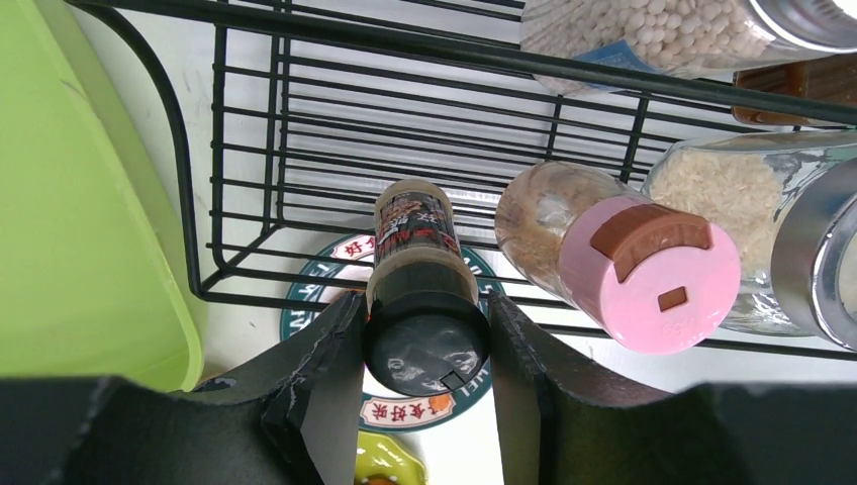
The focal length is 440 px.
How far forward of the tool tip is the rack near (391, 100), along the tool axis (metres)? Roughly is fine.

In the pointing direction, the distance still to close between the jaws and the rack near (391, 100) is 0.23 metres.

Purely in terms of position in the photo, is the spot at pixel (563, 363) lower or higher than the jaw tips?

In the photo, the spot at pixel (563, 363) appears lower than the jaw tips.

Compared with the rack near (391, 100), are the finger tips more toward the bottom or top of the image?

The finger tips are nearer the bottom of the image than the rack near (391, 100).

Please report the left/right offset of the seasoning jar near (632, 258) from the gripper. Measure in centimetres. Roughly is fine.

Relative to the jaws, the side-to-side position of the seasoning jar near (632, 258) is 6 centimetres to the right.

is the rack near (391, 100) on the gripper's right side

No.

